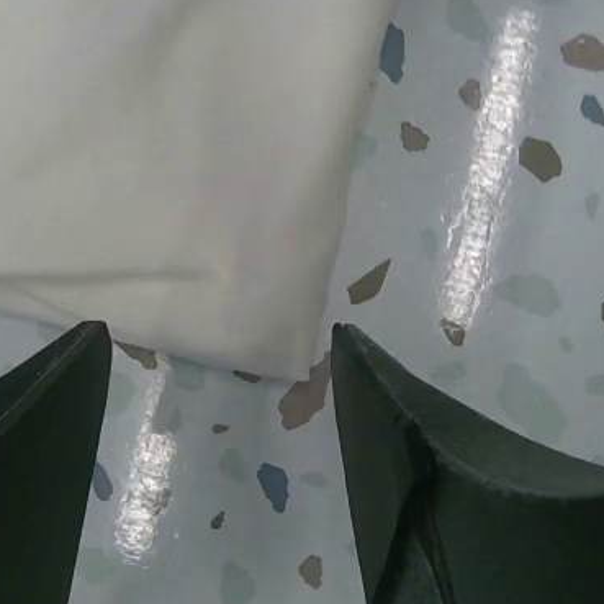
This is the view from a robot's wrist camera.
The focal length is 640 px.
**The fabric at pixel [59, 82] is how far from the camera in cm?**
21.9

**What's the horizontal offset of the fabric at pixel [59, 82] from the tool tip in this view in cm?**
left by 5.8

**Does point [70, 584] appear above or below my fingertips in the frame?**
below

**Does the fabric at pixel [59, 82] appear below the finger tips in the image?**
no

